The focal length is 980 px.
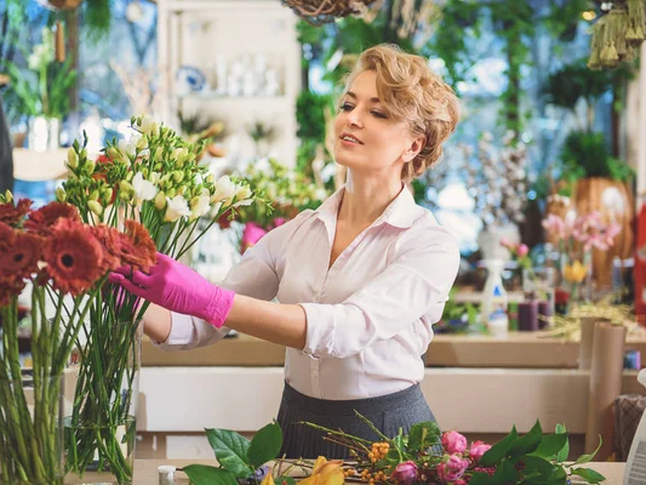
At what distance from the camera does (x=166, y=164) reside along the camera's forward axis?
1.42 m

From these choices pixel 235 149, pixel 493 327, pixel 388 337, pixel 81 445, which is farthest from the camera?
pixel 235 149

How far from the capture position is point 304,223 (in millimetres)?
2049

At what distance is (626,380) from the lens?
287 centimetres

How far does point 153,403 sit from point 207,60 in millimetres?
4074

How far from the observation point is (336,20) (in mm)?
2867

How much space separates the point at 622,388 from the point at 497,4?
4556 mm

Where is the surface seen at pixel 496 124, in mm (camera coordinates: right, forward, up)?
(1228, 6909, 837)

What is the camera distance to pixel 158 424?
289 centimetres

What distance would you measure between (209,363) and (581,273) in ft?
5.41

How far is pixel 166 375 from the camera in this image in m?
2.85

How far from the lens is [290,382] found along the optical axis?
1.98m

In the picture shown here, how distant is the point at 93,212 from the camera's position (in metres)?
1.35

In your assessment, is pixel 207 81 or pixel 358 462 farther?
pixel 207 81

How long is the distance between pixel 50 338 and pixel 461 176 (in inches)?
233

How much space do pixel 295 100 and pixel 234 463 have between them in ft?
16.9

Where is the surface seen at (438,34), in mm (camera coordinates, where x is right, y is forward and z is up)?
(810, 6863, 1462)

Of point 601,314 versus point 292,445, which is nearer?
point 292,445

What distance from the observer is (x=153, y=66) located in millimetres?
6790

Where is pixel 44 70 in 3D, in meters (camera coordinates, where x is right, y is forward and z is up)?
(-1.83, 6.44, 1.13)

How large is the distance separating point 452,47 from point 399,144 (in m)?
5.12

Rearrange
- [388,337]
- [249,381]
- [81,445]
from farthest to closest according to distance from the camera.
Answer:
1. [249,381]
2. [388,337]
3. [81,445]

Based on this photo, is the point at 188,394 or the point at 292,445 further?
the point at 188,394
